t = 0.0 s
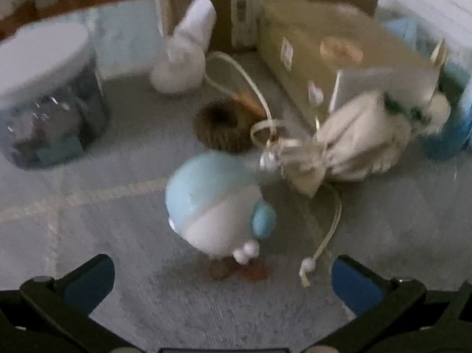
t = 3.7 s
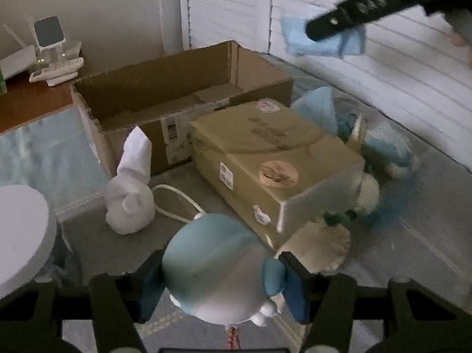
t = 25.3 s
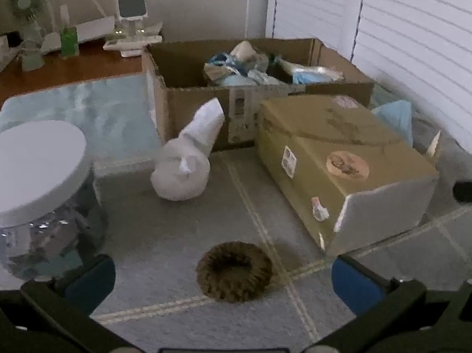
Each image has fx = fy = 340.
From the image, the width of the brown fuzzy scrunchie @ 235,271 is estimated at 4.9 cm.
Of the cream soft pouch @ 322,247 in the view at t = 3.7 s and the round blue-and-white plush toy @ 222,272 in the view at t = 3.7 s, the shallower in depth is the round blue-and-white plush toy.
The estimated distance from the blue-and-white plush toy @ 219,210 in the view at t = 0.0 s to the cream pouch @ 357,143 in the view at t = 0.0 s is 7.8 cm.
